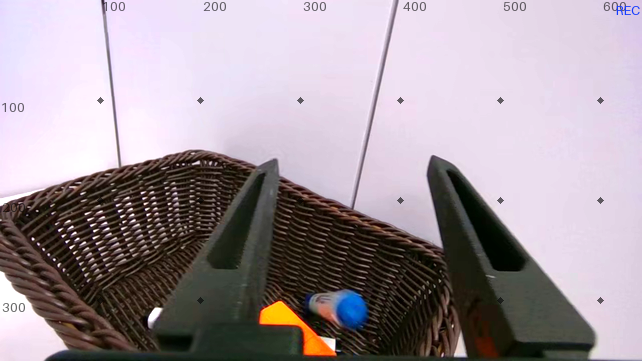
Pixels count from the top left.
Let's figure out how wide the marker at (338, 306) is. 2.9 centimeters
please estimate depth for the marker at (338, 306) 25.8 centimeters
